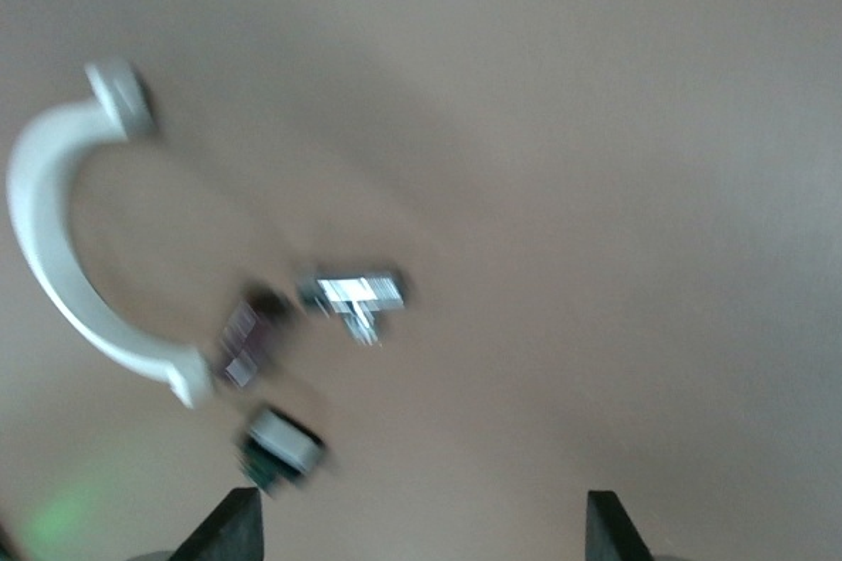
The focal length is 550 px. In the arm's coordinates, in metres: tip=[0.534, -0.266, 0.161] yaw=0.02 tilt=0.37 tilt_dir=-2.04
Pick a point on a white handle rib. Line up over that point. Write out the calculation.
White handle rib: pixel (58, 139)
Spot straight below the gripper: (490, 306)
Gap right in the image ≈ -0.237 m
Gap up in the image ≈ 0.095 m
Image right, in the arm's axes = (cos(yaw), sin(yaw)) = (cos(0.02), sin(0.02)) = (1.000, 0.020)
Image up, in the arm's axes = (-sin(yaw), cos(yaw)) = (-0.020, 1.000)
Move = gap right × image right + gap up × image up = -0.237 × (1.000, 0.020) + 0.095 × (-0.020, 1.000) = (-0.239, 0.090) m
Target = tip + move = (0.534, -0.266) + (-0.239, 0.090) = (0.295, -0.176) m
Distance to move = √((-0.239)² + 0.090²) = 0.255 m
Lined up before the move (within 0.02 m)? 0.255 ≥ 0.02, so no
